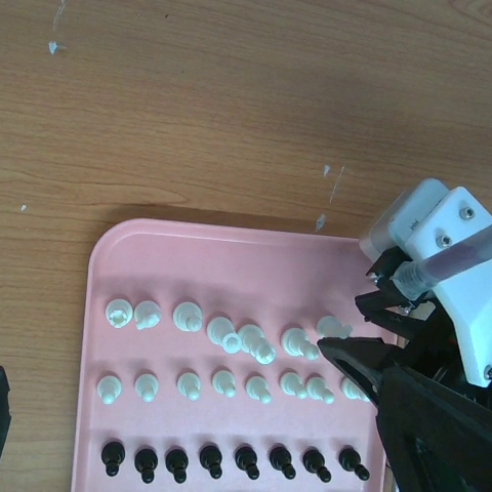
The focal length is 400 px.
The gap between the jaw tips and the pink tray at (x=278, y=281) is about 20.0 centimetres.
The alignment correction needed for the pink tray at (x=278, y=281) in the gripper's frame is 6.0 centimetres to the right and 7.0 centimetres down.
